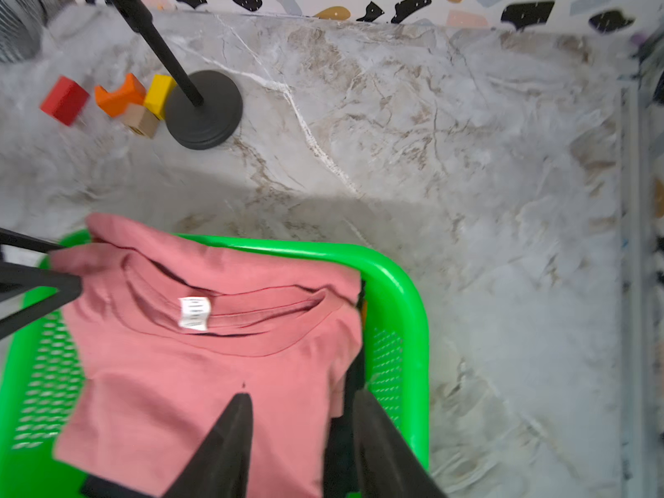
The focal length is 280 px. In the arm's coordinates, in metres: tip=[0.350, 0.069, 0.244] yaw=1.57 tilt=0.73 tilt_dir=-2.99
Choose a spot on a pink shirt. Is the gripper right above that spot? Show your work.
Pink shirt: pixel (167, 374)
Where the gripper would land: (329, 357)
Offset right in the picture ≈ -0.155 m
Offset up in the picture ≈ -0.019 m
Picture right, in the arm's axes = (cos(yaw), sin(yaw)) = (cos(1.57), sin(1.57)) = (0.001, 1.000)
Picture up, in the arm's axes = (-sin(yaw), cos(yaw)) = (-1.000, 0.001)
Move = offset right × picture right + offset up × picture up = -0.155 × (0.001, 1.000) + (-0.019) × (-1.000, 0.001) = (0.019, -0.155) m
Goal = tip + move = (0.350, 0.069) + (0.019, -0.155) = (0.369, -0.086) m
Length of the move = √(0.019² + (-0.155)²) = 0.156 m
Lined up (within 0.02 m)? 0.156 ≥ 0.02, so no
